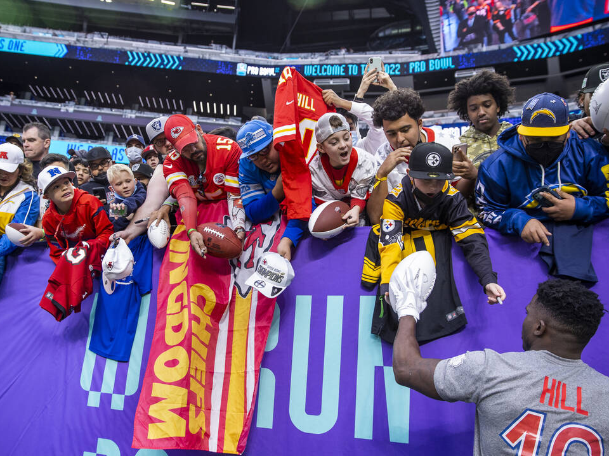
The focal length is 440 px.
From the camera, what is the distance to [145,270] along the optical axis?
154 inches

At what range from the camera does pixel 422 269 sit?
2160mm

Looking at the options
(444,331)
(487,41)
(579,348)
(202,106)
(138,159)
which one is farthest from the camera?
(202,106)

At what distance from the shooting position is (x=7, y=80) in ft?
84.0

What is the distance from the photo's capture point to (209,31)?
30.7m

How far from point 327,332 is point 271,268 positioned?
2.09 feet

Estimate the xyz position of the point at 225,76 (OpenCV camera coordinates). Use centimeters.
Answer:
(-441, -846, 2451)

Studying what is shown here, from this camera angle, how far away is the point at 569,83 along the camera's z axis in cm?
2304

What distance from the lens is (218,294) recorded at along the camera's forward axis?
354 centimetres

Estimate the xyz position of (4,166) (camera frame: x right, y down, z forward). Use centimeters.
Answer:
(-304, -62, 439)

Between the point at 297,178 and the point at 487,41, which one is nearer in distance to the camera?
the point at 297,178

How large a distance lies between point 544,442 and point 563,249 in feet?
4.23

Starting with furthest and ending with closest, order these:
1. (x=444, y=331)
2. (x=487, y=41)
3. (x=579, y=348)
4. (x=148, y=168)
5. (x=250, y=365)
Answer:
(x=487, y=41) → (x=148, y=168) → (x=250, y=365) → (x=444, y=331) → (x=579, y=348)

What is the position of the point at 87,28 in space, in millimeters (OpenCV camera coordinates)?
(-14678, -13461, 29478)

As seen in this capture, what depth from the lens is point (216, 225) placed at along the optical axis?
343cm

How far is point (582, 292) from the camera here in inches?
74.9

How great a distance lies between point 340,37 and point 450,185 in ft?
110

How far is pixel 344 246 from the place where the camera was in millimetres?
3364

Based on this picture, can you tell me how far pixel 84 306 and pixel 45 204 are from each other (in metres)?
1.35

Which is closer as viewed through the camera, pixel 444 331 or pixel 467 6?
pixel 444 331

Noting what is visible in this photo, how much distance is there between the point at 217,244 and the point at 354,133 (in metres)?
3.08

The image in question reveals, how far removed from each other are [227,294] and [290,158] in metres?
1.21

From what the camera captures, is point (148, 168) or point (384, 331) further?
point (148, 168)
